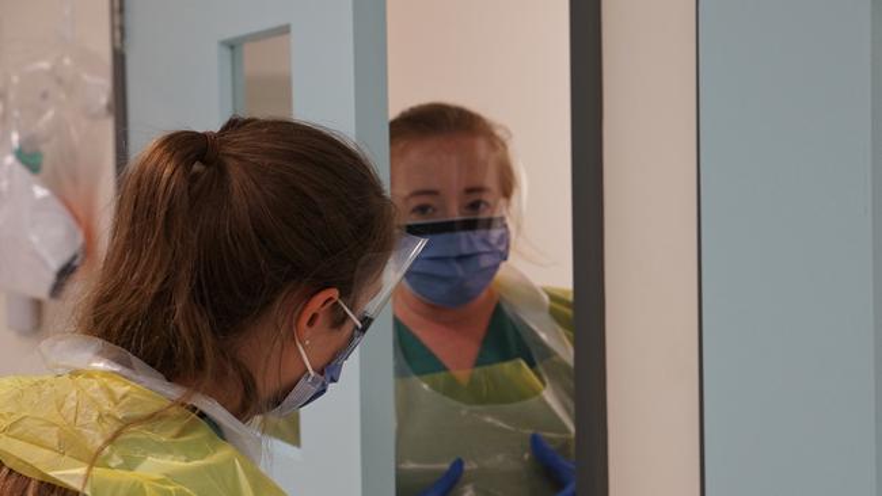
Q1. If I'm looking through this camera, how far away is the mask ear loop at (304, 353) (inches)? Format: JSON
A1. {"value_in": 45.6}

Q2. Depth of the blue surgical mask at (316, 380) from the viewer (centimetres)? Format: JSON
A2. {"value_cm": 117.7}

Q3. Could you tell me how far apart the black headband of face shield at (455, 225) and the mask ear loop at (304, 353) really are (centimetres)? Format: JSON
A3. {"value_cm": 81.6}

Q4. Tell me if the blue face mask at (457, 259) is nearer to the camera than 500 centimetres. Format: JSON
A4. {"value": true}

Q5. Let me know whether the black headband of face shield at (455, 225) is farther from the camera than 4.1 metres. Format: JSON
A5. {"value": false}

